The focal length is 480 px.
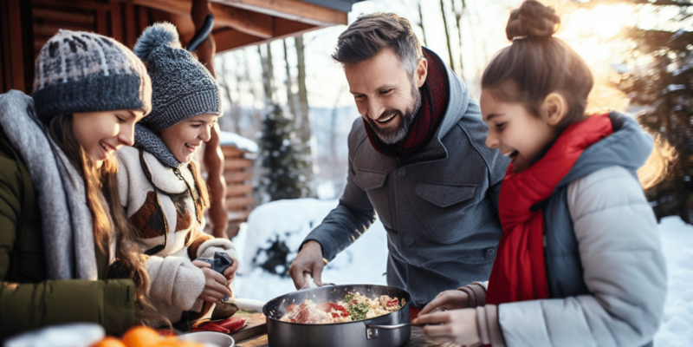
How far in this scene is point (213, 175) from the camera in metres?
5.07

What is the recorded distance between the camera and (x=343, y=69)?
222cm

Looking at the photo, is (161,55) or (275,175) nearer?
(161,55)

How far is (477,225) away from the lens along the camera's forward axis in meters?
2.24

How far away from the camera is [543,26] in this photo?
4.27ft

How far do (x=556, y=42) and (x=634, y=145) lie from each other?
0.34 meters

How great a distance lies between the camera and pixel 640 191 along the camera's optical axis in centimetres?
115

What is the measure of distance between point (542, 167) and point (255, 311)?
1.37 m

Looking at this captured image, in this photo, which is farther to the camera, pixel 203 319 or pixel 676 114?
pixel 676 114

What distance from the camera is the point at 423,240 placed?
90.4 inches

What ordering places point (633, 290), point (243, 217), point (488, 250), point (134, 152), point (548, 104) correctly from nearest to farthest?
point (633, 290) < point (548, 104) < point (134, 152) < point (488, 250) < point (243, 217)

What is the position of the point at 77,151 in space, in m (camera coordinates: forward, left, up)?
(1.33, 0.75, 0.06)

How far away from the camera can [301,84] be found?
1667 cm

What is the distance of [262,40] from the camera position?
6.01 m

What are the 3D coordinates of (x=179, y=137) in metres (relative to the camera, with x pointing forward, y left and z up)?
(1.94, 0.67, 0.14)

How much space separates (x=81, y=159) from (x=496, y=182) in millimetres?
1657

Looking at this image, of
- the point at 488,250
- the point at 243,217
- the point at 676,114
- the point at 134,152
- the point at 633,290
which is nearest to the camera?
the point at 633,290

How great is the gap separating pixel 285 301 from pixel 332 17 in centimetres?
410

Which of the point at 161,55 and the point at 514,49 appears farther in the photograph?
the point at 161,55

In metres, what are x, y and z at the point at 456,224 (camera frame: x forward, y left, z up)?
(2.22, -0.50, -0.23)

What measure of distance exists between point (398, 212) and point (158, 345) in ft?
5.22

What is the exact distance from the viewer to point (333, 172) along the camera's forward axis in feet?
86.4

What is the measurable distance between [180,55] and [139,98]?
0.64m
